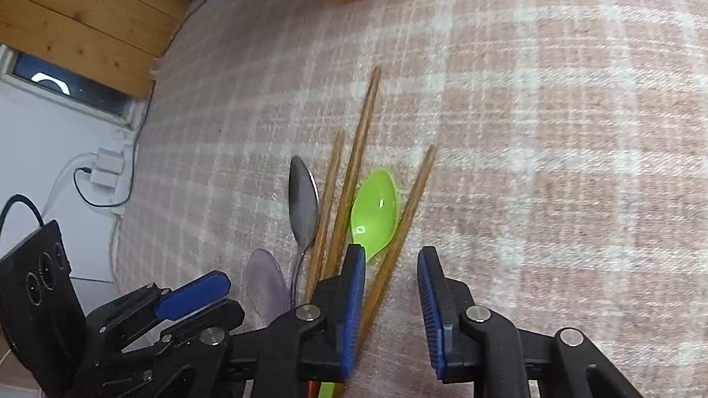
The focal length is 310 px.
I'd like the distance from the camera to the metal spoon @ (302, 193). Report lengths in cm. 17.9 cm
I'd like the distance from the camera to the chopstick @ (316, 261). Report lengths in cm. 16.5 cm
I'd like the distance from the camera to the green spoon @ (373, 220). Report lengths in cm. 15.0 cm
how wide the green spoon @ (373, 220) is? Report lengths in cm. 2.4 cm
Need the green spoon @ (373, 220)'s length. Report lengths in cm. 4.0 cm
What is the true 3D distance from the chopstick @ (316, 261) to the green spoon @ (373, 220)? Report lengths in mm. 44 mm
